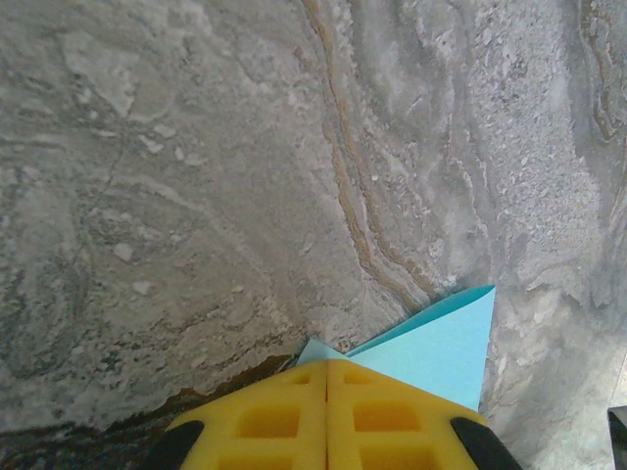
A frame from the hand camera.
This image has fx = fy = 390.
<question>Tell me how far into the scene the spot at (x=251, y=370) sits, measured from the camera. Use cm.</question>
<answer>8.1cm</answer>
<question>Looking at this photo, what's the depth of the spot at (x=490, y=170)? Use cm.</question>
<answer>11.6cm</answer>
<question>how far the spot at (x=490, y=170) from the spot at (x=241, y=185)
Use cm.</question>
<answer>8.2cm</answer>
<question>What distance is the spot at (x=409, y=119) from the camera at? Use cm.</question>
<answer>9.0cm</answer>
<question>depth of the spot at (x=438, y=314)
Use cm.</question>
<answer>11.5cm</answer>
<question>Checking: how far is the spot at (x=258, y=266) from my camera right now? Use cm.</question>
<answer>7.5cm</answer>
